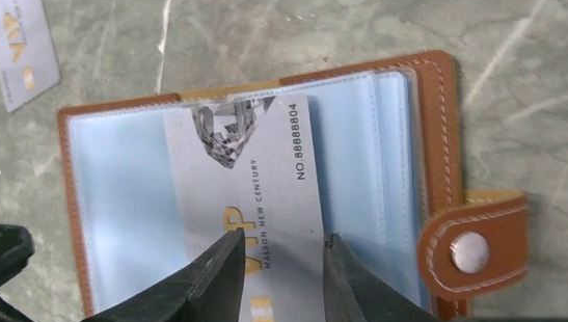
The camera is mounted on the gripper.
**Say how much deeper the surface at (134, 207) sits than the surface at (303, 163). Measure in centimetres. Tell me briefly.**
Around 3.6 cm, I think.

**Give me the range from the camera to the surface at (91, 38). Measure in centimetres. Tell me briefly.**
21.9 cm.

**Where along the depth axis is the surface at (364, 209), counting from the camera, in centimetres? Tell me briefly.**
Maybe 14.0 cm.

**What distance separates the surface at (113, 90) from the camera, in centimetres? Tell me briefly.**
The surface at (113, 90) sits about 21.3 cm away.

**I want the one farther from the camera, the surface at (449, 297) or the surface at (18, 8). Tell me briefly.**
That's the surface at (18, 8).

